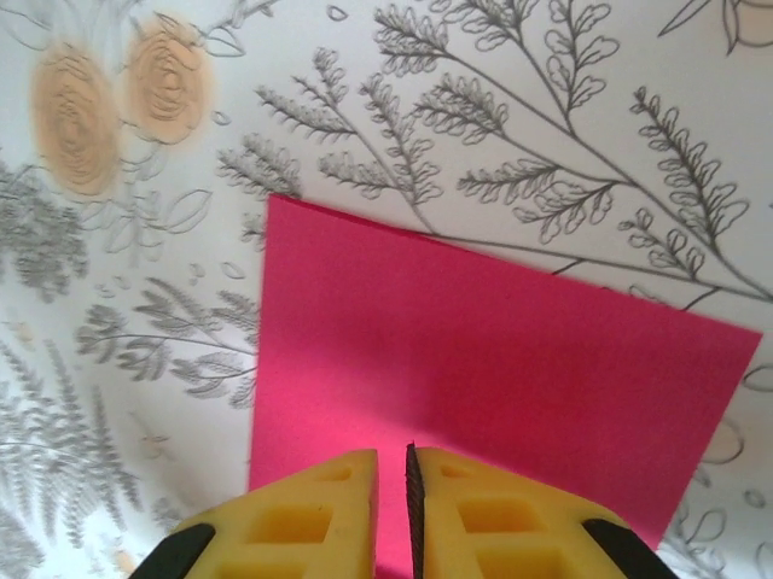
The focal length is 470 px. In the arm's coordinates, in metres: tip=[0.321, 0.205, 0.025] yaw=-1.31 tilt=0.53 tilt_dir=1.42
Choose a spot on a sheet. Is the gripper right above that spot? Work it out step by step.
Sheet: at (483, 350)
Going straight down, the gripper lands at: (422, 438)
Offset right in the image ≈ 0.013 m
Offset up in the image ≈ 0.023 m
Image right, in the arm's axes = (cos(yaw), sin(yaw)) = (cos(-1.31), sin(-1.31)) = (0.258, -0.966)
Image up, in the arm's axes = (-sin(yaw), cos(yaw)) = (0.966, 0.258)
Move = offset right × image right + offset up × image up = 0.013 × (0.258, -0.966) + 0.023 × (0.966, 0.258) = (0.026, -0.007) m
New position = tip + move = (0.321, 0.205) + (0.026, -0.007) = (0.347, 0.198) m
Length of the move = √(0.026² + (-0.007)²) = 0.027 m
Lined up (within 0.02 m)? 0.027 ≥ 0.02, so no
